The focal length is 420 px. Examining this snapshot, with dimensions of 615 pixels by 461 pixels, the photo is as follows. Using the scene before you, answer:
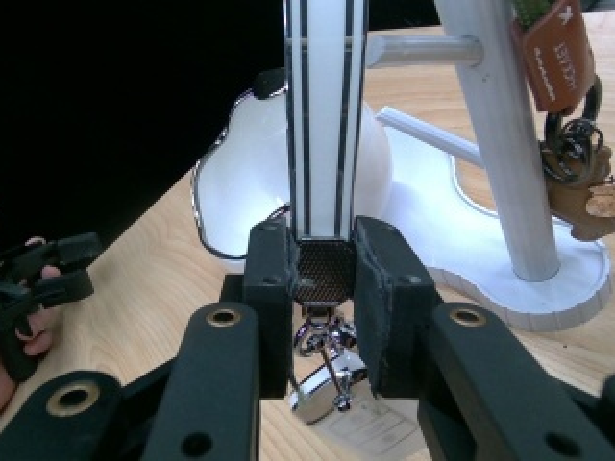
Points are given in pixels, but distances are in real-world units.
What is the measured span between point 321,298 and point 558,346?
0.146 m

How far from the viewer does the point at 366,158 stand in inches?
8.63

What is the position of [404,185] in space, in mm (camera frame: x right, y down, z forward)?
(66, -31, 287)

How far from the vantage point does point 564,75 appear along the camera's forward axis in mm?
127

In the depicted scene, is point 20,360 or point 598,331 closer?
point 598,331

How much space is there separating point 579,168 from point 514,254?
0.051 metres

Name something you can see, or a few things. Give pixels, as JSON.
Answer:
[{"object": "shiny tag", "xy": [327, 377]}]

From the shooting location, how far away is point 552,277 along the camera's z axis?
19.7 cm

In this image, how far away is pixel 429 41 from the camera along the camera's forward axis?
0.348ft

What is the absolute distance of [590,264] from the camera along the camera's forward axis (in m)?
0.192

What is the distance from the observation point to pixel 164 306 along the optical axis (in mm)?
355

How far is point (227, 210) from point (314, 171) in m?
0.214

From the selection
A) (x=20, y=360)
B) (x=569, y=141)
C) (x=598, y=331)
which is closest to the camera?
(x=569, y=141)

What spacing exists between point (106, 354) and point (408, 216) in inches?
10.90

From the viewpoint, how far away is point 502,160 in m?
0.156

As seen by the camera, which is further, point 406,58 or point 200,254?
point 200,254

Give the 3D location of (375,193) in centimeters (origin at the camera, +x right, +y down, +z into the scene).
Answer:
(3.7, -2.0, 22.8)

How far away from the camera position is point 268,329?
7.7cm
